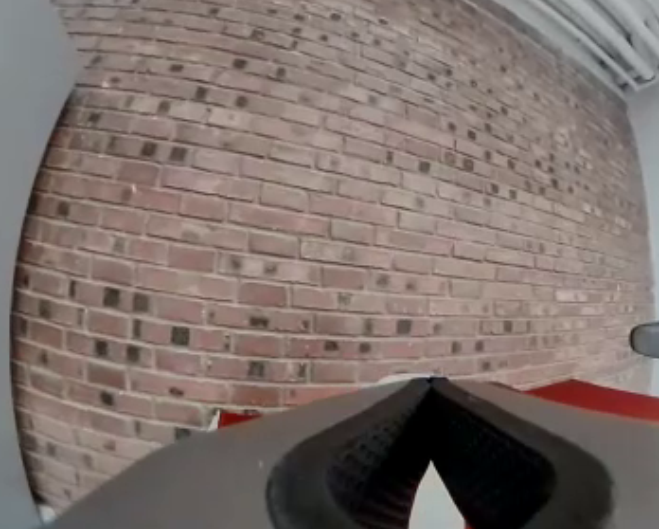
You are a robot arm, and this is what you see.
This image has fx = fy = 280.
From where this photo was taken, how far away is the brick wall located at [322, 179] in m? 0.728 meters
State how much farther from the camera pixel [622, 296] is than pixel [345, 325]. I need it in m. 0.207 meters
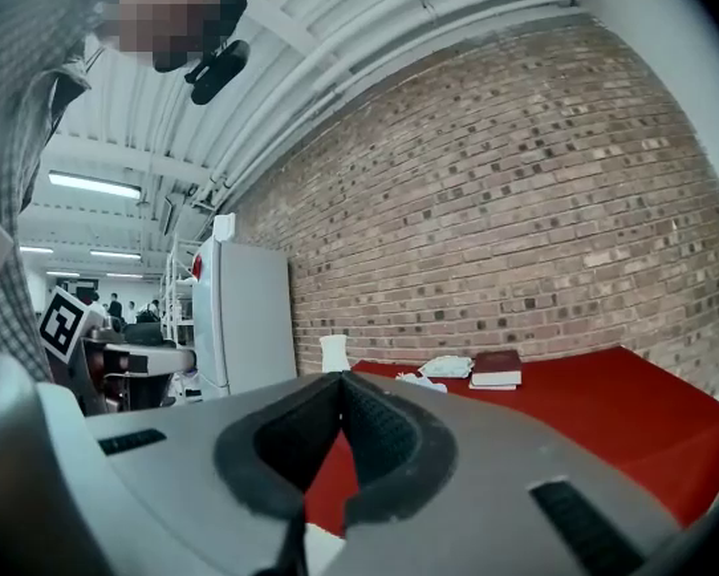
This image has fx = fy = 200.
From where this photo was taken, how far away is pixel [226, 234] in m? 1.098 meters
